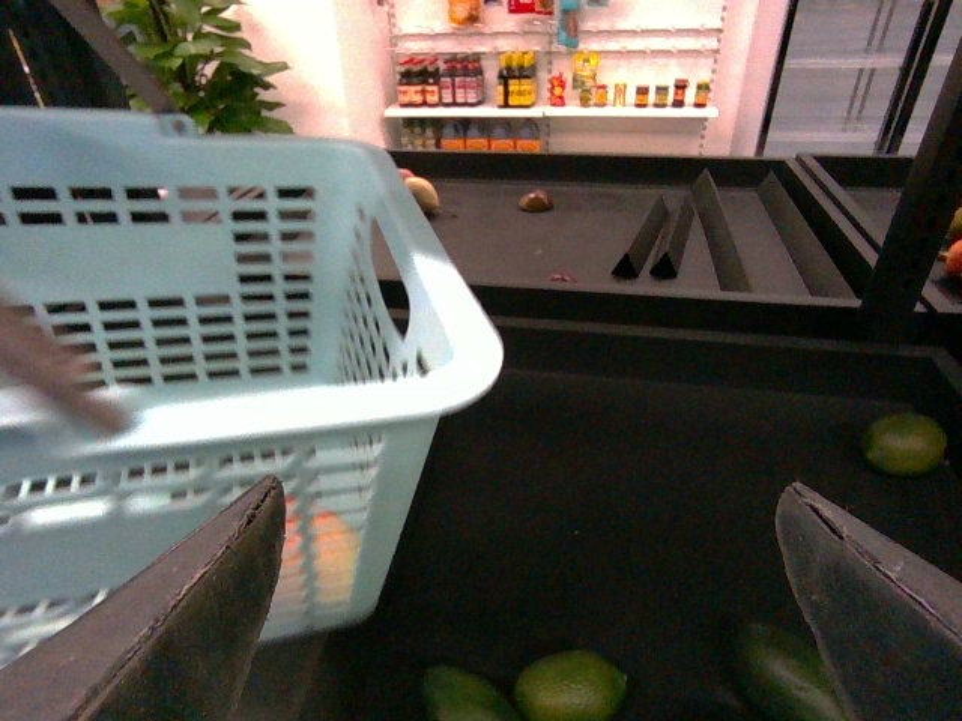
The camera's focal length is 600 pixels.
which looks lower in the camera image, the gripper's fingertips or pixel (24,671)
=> Pixel (24,671).
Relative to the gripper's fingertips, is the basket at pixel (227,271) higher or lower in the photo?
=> Higher.
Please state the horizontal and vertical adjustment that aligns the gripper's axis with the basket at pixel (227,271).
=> 18.0 centimeters to the left / 7.5 centimeters down.
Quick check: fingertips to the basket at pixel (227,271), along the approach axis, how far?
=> 30.4 centimeters forward.
